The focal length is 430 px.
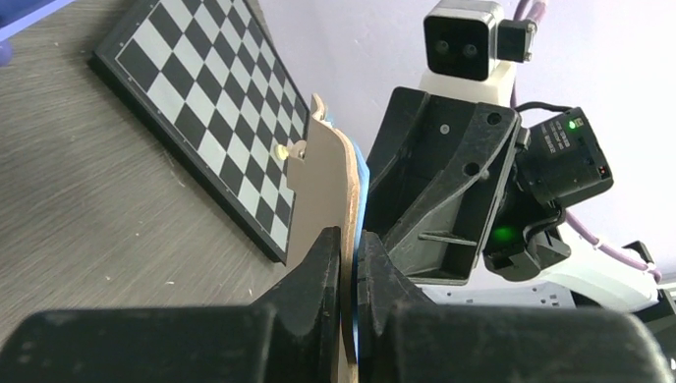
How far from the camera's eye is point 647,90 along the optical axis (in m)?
0.666

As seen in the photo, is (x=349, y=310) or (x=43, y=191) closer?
(x=349, y=310)

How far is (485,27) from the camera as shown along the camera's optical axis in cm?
23.2

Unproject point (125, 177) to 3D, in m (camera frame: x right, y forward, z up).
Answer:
(-0.171, 0.347, 0.012)

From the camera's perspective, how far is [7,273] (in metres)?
0.249

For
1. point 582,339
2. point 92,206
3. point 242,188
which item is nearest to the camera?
point 582,339

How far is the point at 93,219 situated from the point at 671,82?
0.818 metres

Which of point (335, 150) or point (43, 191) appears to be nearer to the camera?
point (335, 150)

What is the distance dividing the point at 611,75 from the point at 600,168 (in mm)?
503

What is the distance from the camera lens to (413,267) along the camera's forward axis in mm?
212

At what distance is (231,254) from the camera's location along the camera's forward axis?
458 millimetres

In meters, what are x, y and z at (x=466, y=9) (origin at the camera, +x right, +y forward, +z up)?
(0.074, 0.240, 0.106)

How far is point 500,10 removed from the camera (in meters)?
0.239

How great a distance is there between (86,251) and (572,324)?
1.082 feet

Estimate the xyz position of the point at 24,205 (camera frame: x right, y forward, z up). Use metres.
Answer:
(-0.193, 0.266, -0.009)

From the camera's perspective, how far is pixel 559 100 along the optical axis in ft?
2.283

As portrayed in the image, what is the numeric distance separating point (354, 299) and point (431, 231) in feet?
0.371

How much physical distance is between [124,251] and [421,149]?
23.7cm

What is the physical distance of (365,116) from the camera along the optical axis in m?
0.758

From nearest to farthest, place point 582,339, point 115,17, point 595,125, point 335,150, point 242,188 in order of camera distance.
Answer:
point 582,339 < point 335,150 < point 115,17 < point 242,188 < point 595,125

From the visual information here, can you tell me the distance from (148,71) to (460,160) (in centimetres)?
28.8

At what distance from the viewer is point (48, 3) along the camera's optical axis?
22.8 centimetres

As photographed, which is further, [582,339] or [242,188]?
[242,188]
